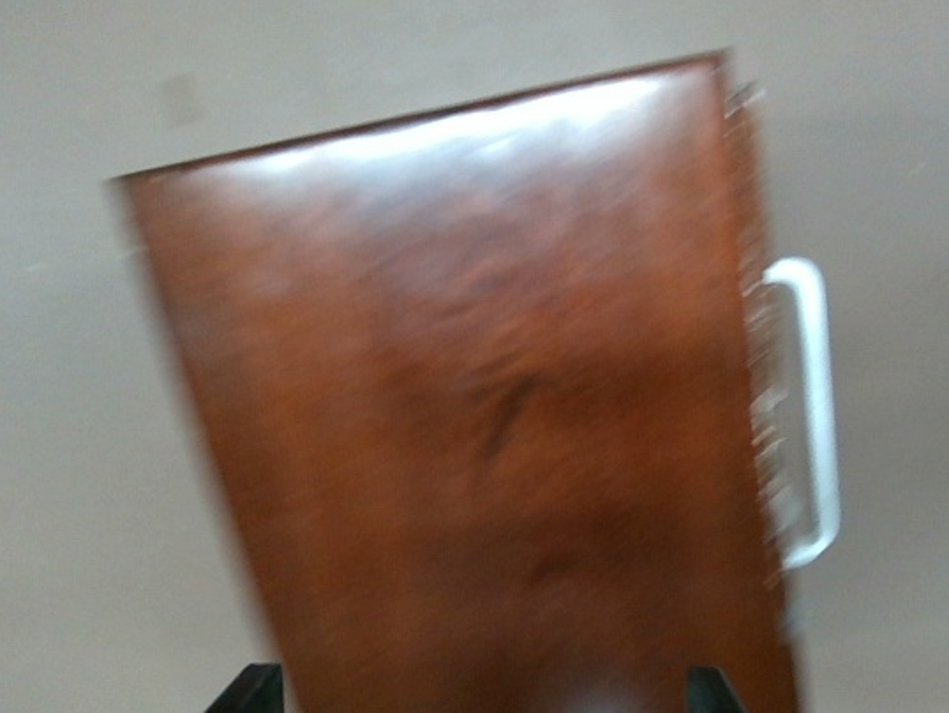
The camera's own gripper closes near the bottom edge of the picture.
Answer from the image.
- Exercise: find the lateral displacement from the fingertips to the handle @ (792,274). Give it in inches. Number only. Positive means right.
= 7.8
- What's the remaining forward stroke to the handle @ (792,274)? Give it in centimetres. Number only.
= 34.0
